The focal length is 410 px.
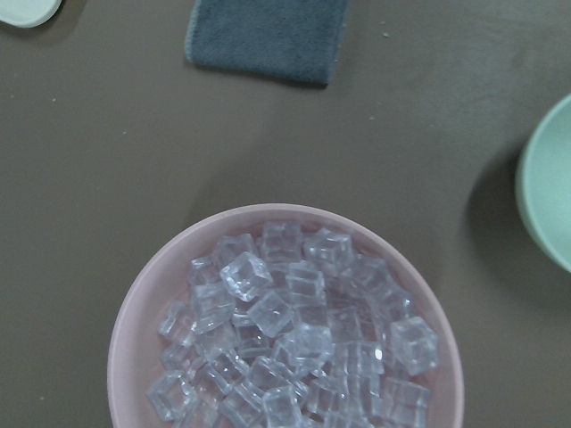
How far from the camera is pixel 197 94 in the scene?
1.142ft

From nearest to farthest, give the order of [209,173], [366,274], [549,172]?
1. [366,274]
2. [549,172]
3. [209,173]

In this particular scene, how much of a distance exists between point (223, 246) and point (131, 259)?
118 mm

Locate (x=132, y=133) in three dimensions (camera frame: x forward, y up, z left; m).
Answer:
(0.354, 0.068, 0.132)

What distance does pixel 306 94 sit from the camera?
335 mm

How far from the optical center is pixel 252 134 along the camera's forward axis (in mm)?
340

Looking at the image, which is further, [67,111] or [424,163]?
[67,111]

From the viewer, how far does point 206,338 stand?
0.278 meters

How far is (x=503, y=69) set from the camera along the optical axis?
315mm

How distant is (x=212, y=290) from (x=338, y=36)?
0.719 ft

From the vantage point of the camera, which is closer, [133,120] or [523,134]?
[523,134]

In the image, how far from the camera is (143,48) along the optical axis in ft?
1.171

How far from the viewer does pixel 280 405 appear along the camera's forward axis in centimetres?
27.3

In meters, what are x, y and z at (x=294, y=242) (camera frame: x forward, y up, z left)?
(0.265, -0.019, -0.005)

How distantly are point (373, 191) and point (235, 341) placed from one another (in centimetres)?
15.3

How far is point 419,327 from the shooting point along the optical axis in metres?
0.244

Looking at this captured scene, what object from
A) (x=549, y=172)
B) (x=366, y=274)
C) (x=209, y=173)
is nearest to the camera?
(x=366, y=274)

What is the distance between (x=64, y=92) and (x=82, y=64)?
0.096ft

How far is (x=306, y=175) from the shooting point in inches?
13.07

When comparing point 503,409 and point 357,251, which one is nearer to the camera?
point 357,251

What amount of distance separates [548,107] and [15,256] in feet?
1.493

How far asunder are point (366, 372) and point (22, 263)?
30.5 cm

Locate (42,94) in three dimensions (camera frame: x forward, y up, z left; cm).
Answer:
(36.8, 10.6, 21.8)
